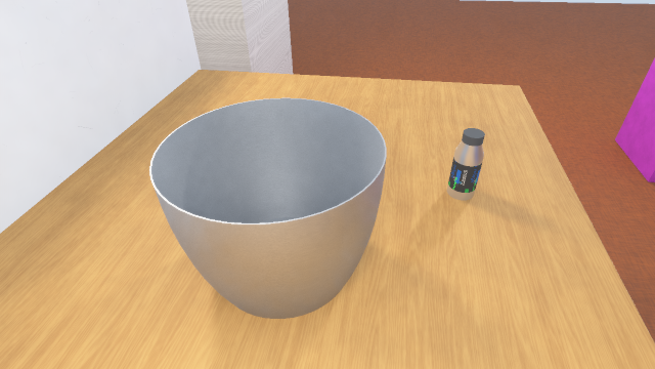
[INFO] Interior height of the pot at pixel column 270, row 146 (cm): 17.6 centimeters
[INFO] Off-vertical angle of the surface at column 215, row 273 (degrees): 9°
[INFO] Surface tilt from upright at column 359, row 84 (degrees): 90°
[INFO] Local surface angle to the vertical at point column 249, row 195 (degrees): 17°
